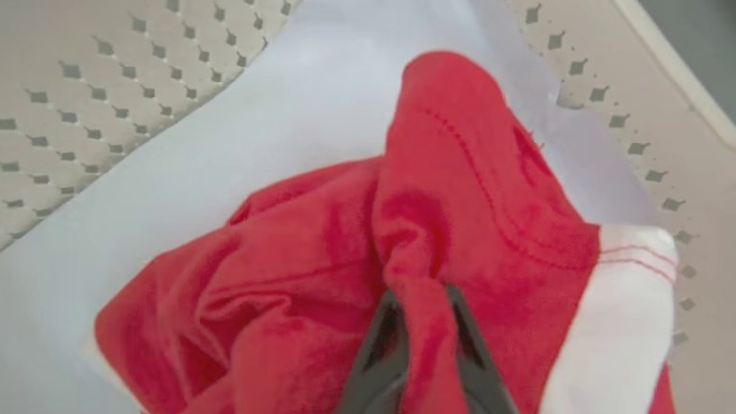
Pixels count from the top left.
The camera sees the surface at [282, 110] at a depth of 217 mm.
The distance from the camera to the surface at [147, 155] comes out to 213 mm.
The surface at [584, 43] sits 159 mm from the camera.
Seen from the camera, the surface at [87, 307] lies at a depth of 195 mm.
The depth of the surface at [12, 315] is 188 mm.
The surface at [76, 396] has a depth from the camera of 186 mm.
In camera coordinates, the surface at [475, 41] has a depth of 200 mm.
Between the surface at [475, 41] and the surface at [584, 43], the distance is 51 mm.
